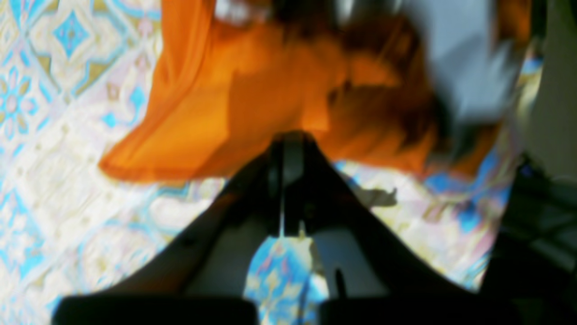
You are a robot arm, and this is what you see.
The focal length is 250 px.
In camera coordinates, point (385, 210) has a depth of 18.5 centimetres.
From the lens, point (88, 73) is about 19.4 centimetres away.
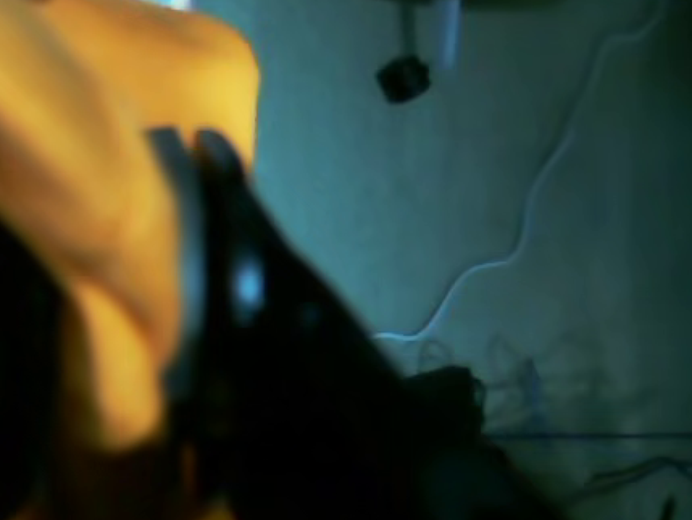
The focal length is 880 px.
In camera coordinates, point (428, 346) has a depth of 132.0 centimetres.
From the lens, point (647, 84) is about 167.5 centimetres away.
